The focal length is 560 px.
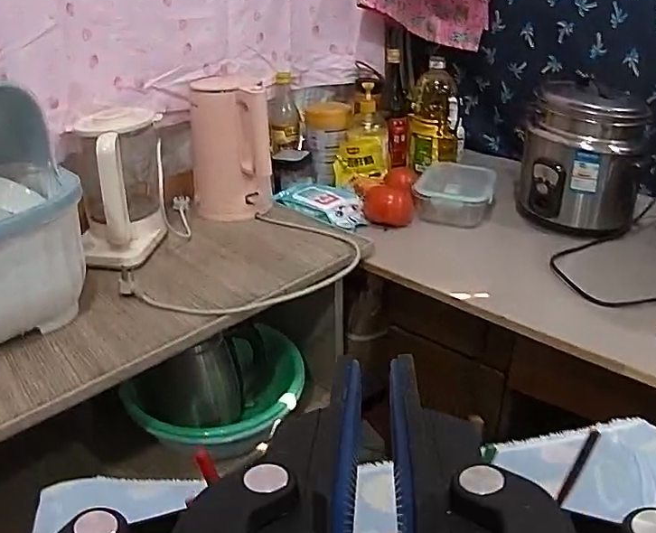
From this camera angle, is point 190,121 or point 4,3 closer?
point 4,3

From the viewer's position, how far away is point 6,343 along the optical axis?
66.1cm

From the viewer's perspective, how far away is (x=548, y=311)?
0.771 m

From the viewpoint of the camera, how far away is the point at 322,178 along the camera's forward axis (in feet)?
3.770

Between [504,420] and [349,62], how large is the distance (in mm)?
877

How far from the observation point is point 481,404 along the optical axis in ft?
3.367

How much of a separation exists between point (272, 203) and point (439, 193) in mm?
317

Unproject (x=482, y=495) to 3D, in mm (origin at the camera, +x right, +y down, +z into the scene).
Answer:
(22, 35, 76)

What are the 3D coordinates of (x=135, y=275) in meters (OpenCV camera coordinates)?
(-0.299, 0.016, 0.832)

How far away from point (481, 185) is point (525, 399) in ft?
1.383

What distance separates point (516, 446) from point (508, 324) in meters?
0.224

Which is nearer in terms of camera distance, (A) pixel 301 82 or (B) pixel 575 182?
(B) pixel 575 182

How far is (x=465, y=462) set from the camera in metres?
0.088

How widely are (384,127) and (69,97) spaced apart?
62.4cm

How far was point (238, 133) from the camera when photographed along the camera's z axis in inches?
36.34

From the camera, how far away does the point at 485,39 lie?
4.093ft

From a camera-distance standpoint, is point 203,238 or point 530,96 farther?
point 530,96

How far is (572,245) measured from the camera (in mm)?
950

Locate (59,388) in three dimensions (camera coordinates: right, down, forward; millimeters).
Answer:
(-318, 147, 593)

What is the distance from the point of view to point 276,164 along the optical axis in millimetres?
1142

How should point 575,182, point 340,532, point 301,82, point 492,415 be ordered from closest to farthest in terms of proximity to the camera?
point 340,532 < point 575,182 < point 492,415 < point 301,82

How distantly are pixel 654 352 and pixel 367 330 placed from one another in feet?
1.952

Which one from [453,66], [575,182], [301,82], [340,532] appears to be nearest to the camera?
[340,532]
